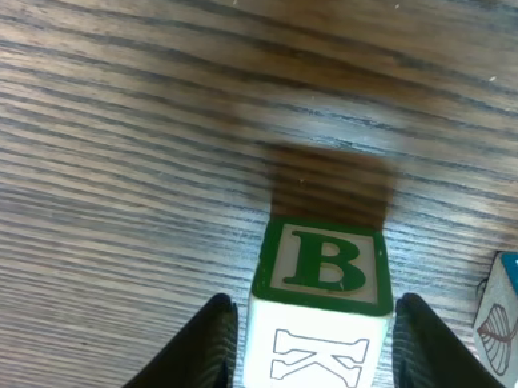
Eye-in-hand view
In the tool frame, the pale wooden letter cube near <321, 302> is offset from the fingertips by 0 cm right, 1 cm up and 1 cm back.
